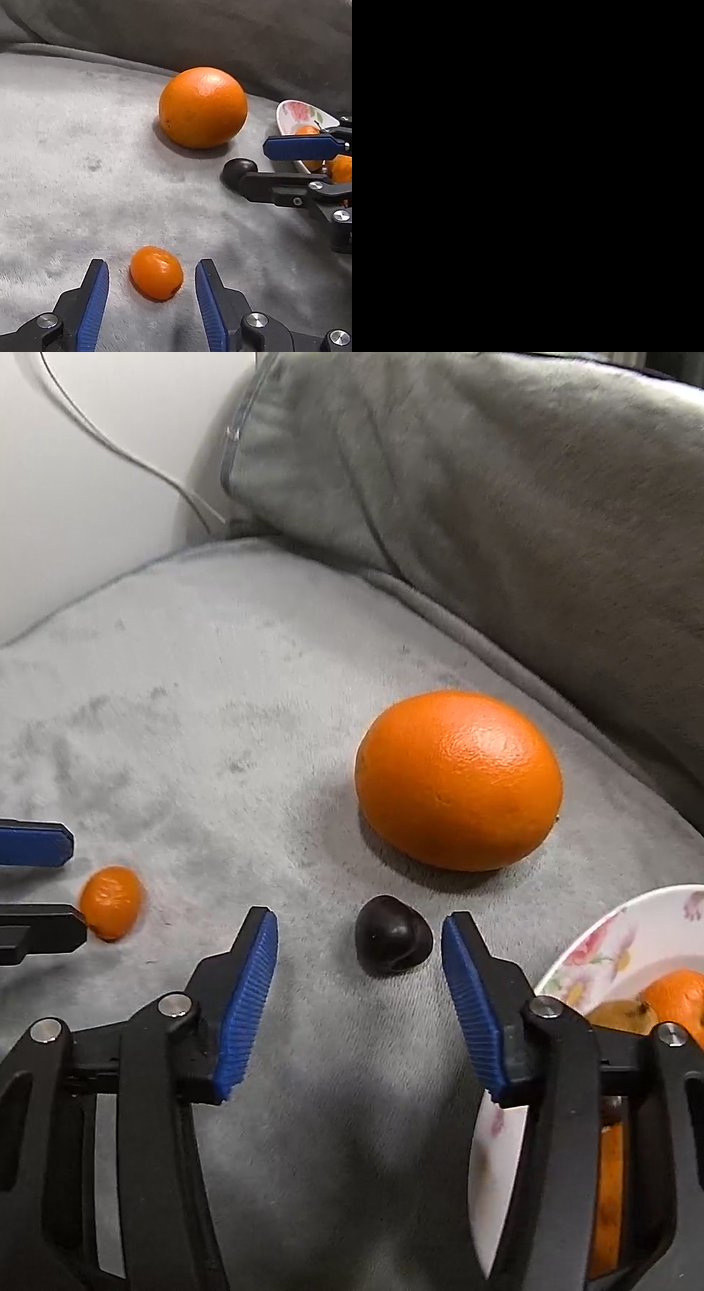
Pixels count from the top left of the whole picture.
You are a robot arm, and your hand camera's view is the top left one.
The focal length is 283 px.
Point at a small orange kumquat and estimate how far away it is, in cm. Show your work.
Location: (157, 271)
Endpoints: (131, 257), (178, 290)
Apparent size = √((178 - 131)² + (290 - 257)²) = 57 px
Actual size ≈ 2.9 cm
Distance from the camera = focal length · actual size / apparent size = 283 · 2.9 / 57 = 14.4 cm
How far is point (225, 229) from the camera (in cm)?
18.0
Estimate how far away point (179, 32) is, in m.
0.269
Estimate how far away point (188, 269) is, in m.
0.154
